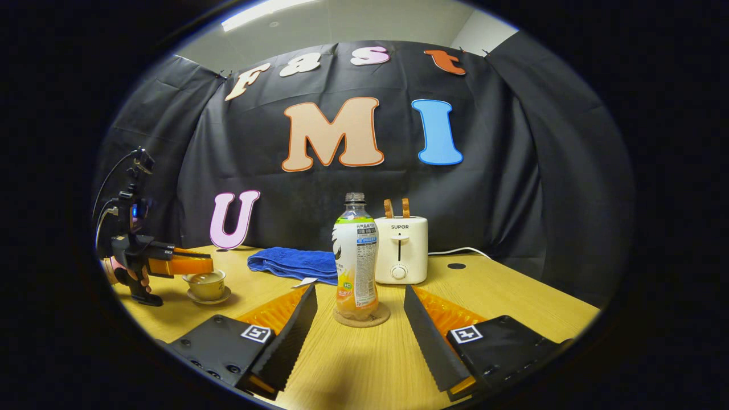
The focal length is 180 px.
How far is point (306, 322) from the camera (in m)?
0.103
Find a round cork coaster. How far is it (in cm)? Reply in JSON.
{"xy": [380, 315], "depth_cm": 25.7}
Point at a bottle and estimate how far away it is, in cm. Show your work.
Location: (355, 228)
Endpoints: (335, 256), (376, 256)
Size in pixels = 376 - 335 = 41 px
Actual size ≈ 5.5 cm
Distance = focal length · actual size / size in pixels = 180 · 5.5 / 41 = 24.1 cm
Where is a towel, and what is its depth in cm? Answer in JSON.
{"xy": [297, 263], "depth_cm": 48.3}
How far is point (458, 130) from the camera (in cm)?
59.0
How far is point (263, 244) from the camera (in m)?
0.754
